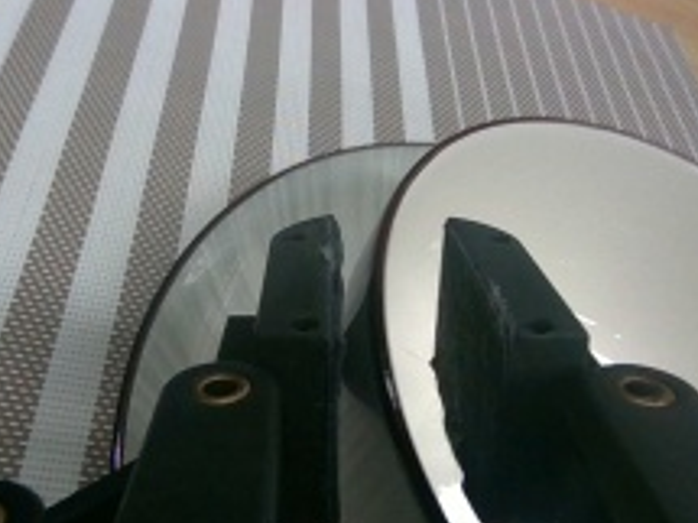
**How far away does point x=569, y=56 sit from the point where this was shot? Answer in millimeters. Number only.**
314

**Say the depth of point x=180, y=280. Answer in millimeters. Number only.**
125

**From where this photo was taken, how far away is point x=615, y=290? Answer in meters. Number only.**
0.154

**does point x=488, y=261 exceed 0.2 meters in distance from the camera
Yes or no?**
no

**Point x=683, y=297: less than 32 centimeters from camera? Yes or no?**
yes

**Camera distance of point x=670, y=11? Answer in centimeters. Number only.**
38.6

